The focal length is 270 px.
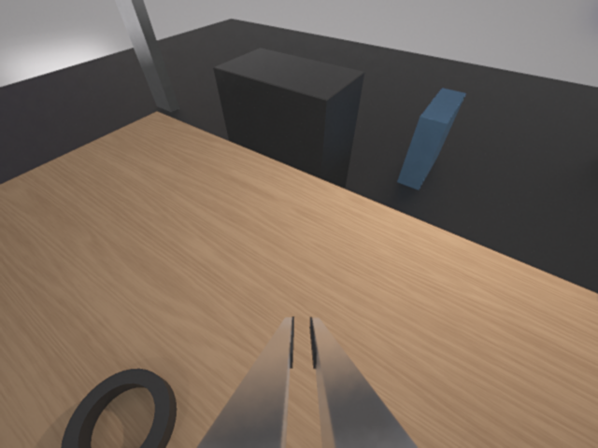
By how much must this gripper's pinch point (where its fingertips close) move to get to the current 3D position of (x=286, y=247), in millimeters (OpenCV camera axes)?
(-24, -7, 346)

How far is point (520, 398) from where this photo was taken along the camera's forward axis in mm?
332

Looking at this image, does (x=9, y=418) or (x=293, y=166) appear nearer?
(x=9, y=418)

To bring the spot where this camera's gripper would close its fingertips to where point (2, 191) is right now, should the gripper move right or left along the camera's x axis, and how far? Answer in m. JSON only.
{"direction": "left", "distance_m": 0.634}

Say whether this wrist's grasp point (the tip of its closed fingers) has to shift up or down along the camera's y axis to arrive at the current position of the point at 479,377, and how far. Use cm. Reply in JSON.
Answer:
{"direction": "down", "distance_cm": 14.6}

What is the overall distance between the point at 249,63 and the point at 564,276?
2.027 metres

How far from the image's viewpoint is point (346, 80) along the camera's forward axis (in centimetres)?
128.9

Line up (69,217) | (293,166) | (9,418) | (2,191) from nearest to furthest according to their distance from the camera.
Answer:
(9,418) → (69,217) → (2,191) → (293,166)

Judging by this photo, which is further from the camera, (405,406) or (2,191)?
(2,191)

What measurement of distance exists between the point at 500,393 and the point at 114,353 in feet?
1.635

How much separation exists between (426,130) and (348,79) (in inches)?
25.01

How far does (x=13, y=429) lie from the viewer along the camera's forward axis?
311mm

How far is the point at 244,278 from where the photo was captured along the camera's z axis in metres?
0.442

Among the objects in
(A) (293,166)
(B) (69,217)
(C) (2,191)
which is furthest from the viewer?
(A) (293,166)

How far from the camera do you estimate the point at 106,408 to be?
325 mm

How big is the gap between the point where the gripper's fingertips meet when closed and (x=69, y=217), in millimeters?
599

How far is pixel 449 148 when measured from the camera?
2.257 metres

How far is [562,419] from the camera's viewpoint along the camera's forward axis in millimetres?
318

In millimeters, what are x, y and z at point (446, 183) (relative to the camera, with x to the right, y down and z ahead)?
(1062, -293, 1965)

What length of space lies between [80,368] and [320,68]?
1.483 meters

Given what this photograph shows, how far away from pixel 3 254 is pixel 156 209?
253 millimetres

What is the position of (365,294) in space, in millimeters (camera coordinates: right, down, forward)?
(104, 110, 423)

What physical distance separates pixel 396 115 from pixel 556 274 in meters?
1.827

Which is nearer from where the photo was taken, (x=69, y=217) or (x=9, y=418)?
(x=9, y=418)

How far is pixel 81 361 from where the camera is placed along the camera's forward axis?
14.14 inches

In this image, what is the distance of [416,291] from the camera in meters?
0.427

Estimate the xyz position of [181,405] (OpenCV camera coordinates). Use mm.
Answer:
(-141, 218, 327)
